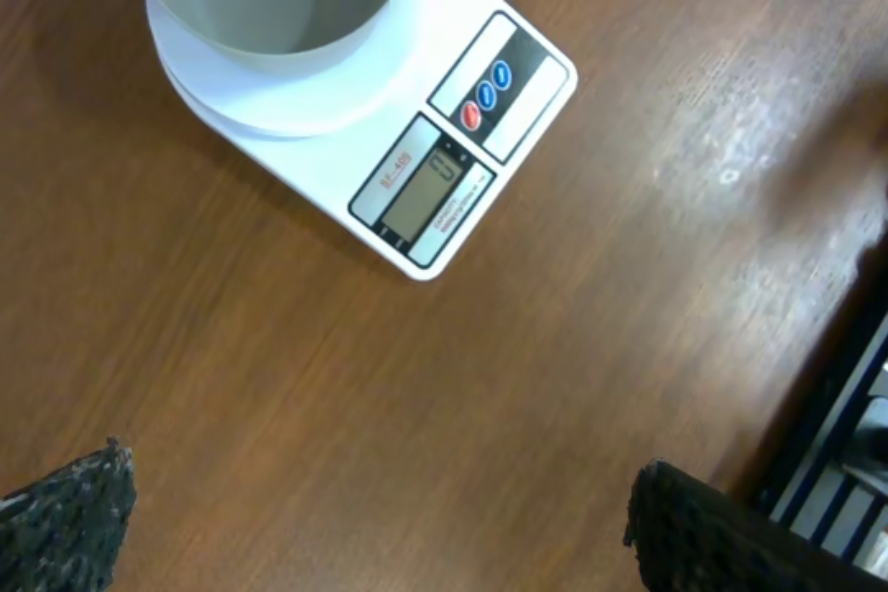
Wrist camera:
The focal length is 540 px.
<question>If the end effector wanted to touch the scale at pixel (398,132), how should it shift along each of its own axes? No need to be exact.</question>
<answer>right: 5 millimeters, up: 25 millimeters, forward: 226 millimeters</answer>
